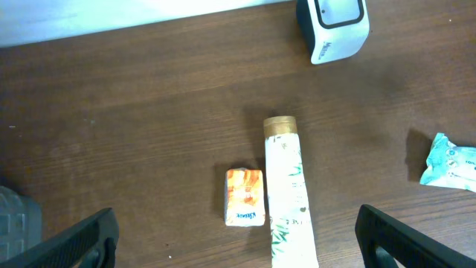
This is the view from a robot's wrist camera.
How far are the gripper fingertips from the teal packet? ~39.9 cm
